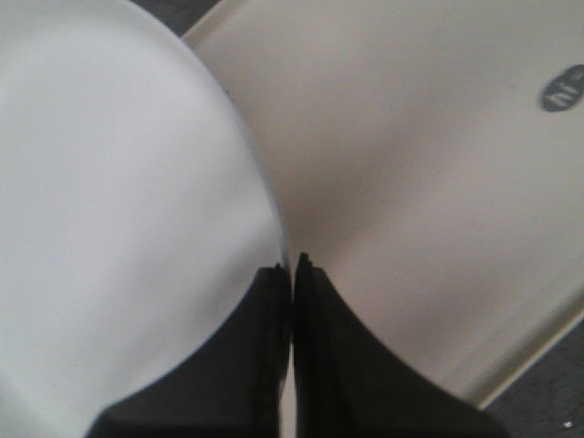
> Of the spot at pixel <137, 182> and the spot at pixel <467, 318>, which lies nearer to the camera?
spot at pixel <137, 182>
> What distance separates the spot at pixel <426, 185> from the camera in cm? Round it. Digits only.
24
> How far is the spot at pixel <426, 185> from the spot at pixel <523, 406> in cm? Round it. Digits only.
12
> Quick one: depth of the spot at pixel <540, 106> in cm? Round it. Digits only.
24
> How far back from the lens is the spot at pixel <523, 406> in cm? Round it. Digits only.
22
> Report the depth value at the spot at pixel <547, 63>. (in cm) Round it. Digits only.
24
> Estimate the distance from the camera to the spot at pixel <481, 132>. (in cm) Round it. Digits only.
24
